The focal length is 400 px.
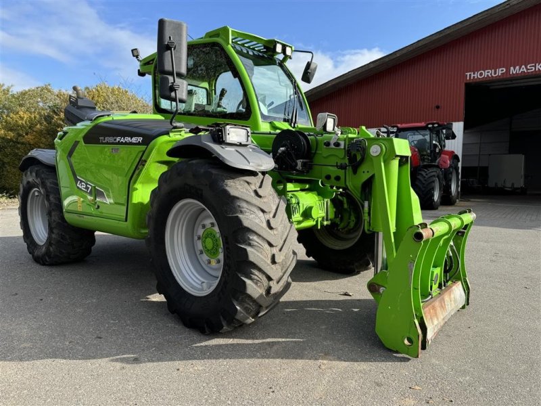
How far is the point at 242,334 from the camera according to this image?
297 centimetres

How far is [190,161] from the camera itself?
9.91 feet

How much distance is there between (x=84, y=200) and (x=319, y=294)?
2.60 meters

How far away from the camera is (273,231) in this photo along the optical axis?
2.75 metres

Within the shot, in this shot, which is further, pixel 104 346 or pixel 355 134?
pixel 355 134

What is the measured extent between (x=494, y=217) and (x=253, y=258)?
9794mm

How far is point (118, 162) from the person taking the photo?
3809mm

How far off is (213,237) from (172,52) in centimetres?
140

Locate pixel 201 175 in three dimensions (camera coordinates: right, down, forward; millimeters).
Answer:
(-492, -194, 2867)

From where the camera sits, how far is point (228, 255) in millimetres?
2775

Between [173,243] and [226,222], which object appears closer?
[226,222]

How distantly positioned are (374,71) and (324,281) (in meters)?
14.5

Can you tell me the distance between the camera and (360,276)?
4.56 meters

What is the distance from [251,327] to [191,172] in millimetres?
1259

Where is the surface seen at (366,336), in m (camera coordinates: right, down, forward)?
(0.70, 0.98, 2.97)

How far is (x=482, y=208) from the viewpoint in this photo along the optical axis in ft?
43.0

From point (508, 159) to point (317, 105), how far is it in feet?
36.4

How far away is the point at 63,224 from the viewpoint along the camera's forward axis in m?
4.67

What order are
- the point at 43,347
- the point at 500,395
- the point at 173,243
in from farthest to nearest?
1. the point at 173,243
2. the point at 43,347
3. the point at 500,395

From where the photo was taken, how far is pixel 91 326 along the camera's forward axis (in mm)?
3145

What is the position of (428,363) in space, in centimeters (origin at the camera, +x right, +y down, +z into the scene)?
(102, 103, 261)

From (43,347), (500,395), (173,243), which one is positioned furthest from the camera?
(173,243)
